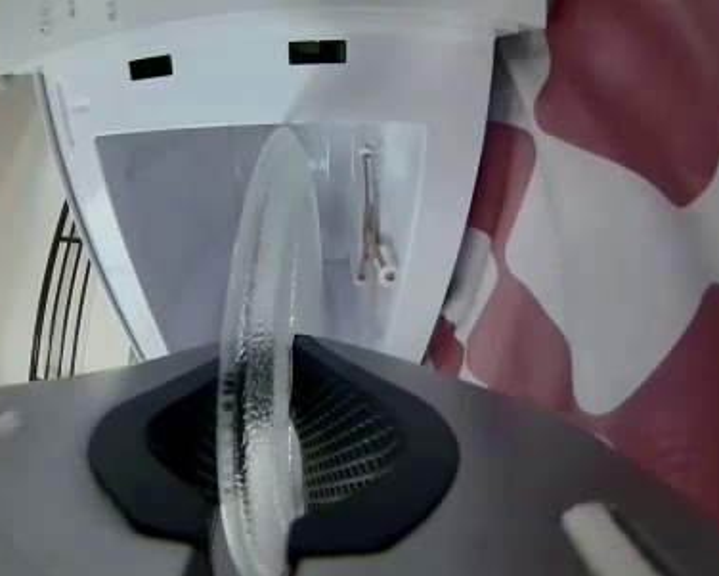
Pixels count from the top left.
Query: is the spot at pixel (446, 56) closer than 0.04 m to the camera
True or false?
Result: false
Query: Along the viewing direction, how far away is the spot at pixel (425, 337)? In meters, please. Roughly is fine. Just the number.
Result: 0.22
Query: What is the depth value of the spot at pixel (58, 272)? In meters, please. Roughly is fine. Just the number.
Result: 1.87
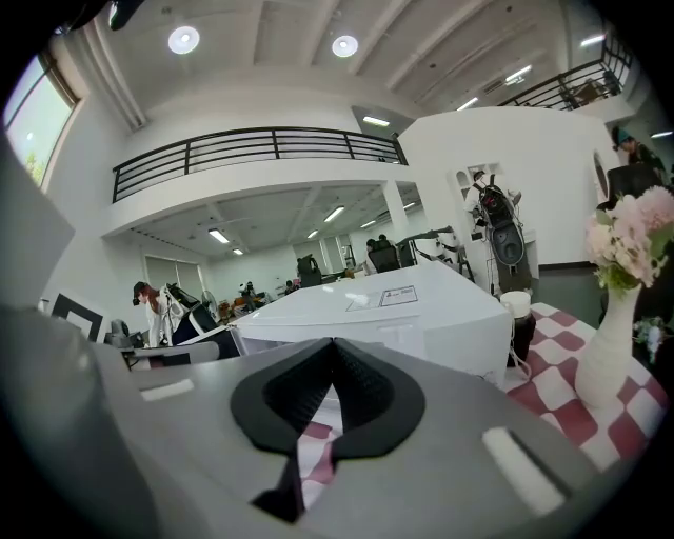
Query: is the spot at pixel (330, 138) closer than 2 m to the camera
True or false?
Result: false
Query: Along the viewing direction, how far away is the spot at pixel (330, 340)? In meters, please. Roughly is fine. Just the number.
Result: 0.10
Query: What is the depth value of the spot at pixel (455, 325)? In meters, please. Roughly is fine. Just the number.
Result: 0.12
